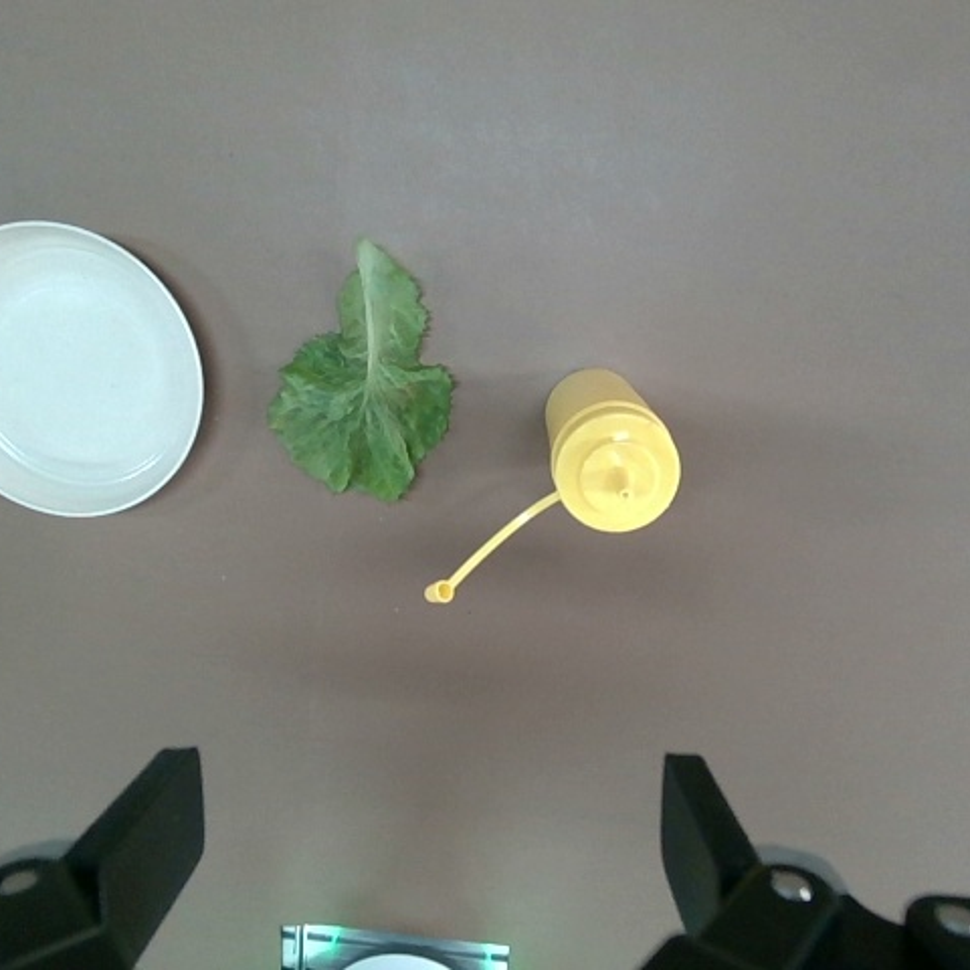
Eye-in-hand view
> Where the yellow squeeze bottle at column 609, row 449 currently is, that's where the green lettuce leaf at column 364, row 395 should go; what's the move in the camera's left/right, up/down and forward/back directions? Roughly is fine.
right 14cm, down 4cm, back 15cm
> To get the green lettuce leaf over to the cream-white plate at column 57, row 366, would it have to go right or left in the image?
left
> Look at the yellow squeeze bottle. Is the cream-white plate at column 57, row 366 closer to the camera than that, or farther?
farther
